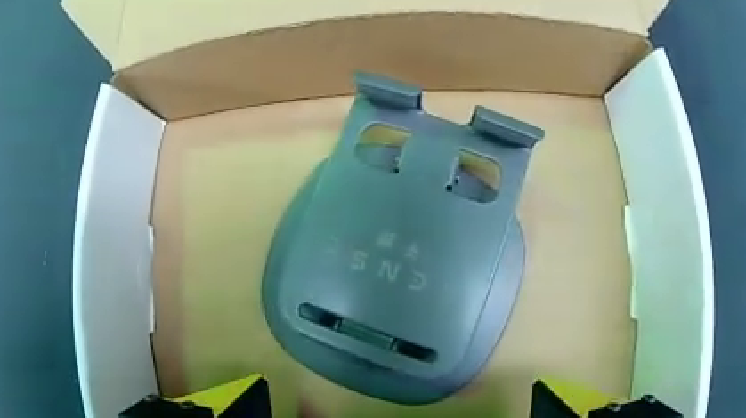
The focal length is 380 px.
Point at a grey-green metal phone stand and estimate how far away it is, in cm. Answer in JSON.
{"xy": [390, 260], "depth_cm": 10.2}
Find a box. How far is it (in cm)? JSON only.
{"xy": [116, 260], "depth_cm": 10.9}
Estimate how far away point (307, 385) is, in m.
0.119
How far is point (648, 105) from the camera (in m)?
0.099
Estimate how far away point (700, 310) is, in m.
0.081
